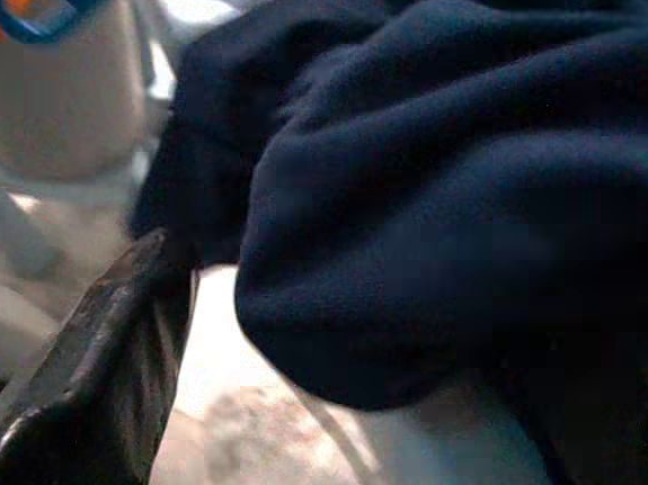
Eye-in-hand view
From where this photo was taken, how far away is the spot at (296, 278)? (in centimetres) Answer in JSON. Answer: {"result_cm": 7.1}
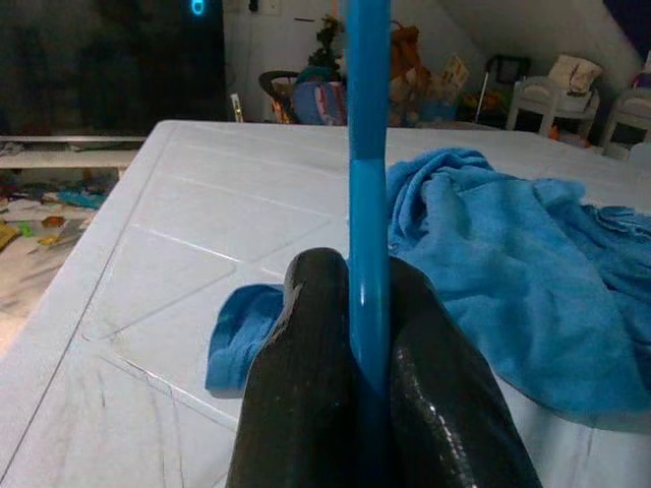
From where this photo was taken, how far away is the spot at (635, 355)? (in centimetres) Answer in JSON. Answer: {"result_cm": 21.8}
